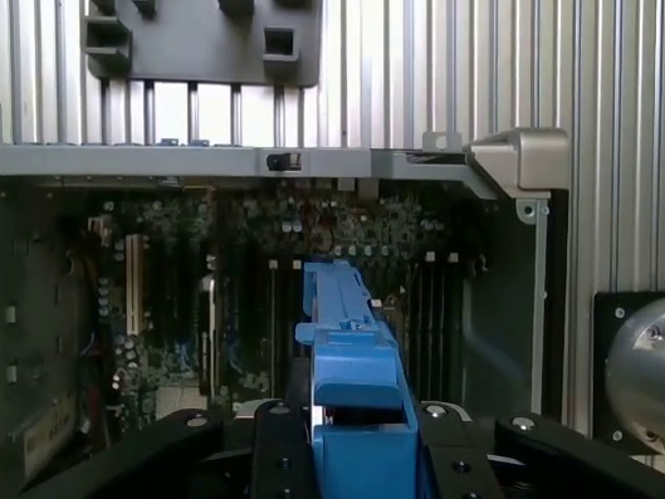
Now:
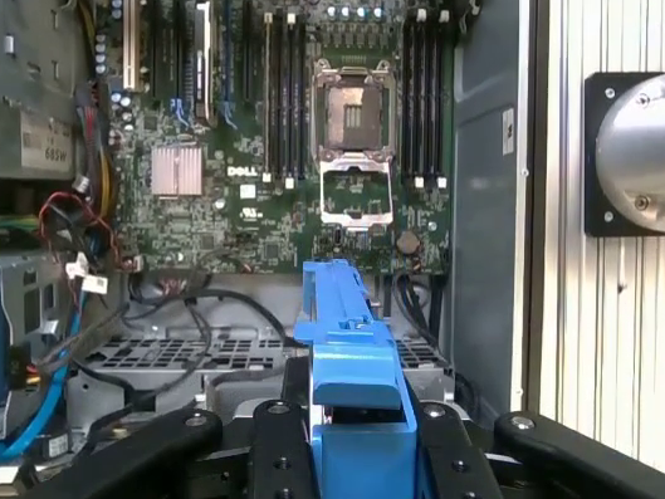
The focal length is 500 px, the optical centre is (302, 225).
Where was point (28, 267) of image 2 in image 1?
out of view
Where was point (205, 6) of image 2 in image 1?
[210, 287]
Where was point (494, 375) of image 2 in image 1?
out of view
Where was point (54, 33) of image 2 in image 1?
[56, 310]
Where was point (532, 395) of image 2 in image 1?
out of view
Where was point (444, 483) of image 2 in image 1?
on the gripper
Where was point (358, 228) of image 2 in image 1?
hidden
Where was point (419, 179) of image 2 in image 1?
hidden
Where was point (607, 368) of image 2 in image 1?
out of view
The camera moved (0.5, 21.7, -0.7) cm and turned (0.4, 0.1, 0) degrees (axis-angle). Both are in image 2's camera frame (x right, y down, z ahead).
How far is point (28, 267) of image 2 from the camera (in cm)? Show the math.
Same point in image 1: out of view, so can't triangulate
Depth by eye ≈ 34.7 cm
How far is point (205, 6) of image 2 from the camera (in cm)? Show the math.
Same point in image 1: (210, 287)
Lens distortion: small
With the camera's turn undone = (210, 287) rotated by (-0.4, -0.1, 0) degrees = (209, 291)
Shift in y = 291 − 6 = 285 px
Pixels from centre = 291 − 225 = 66 px
Depth = (focal length × move down − pixels from centre × move ahead) ÷ shift = (500 × 21.7 − 66 × (-0.7)) ÷ 285 = (10850 − (-46.2)) ÷ 285 = 10896.2 ÷ 285 = 38.2 cm
